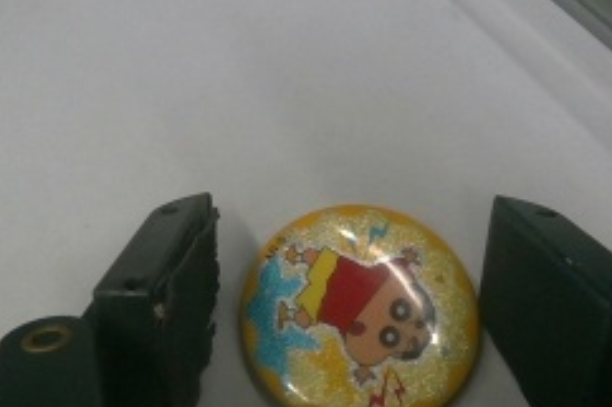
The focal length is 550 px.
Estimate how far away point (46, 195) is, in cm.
11.9
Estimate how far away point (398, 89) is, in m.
0.134
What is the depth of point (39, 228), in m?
0.115
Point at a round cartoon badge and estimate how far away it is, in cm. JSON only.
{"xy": [360, 307], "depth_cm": 10.2}
